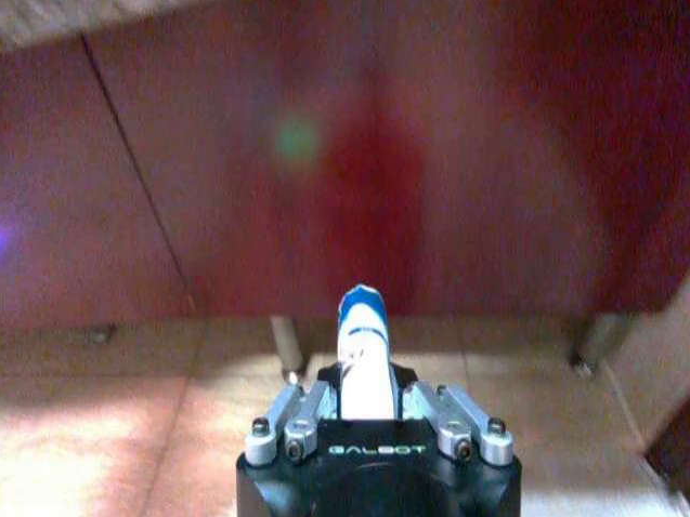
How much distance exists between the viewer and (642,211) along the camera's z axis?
18.20 inches

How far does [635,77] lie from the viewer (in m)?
0.377

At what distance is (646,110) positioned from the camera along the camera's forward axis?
0.394 meters

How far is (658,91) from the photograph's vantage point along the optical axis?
38.2 centimetres
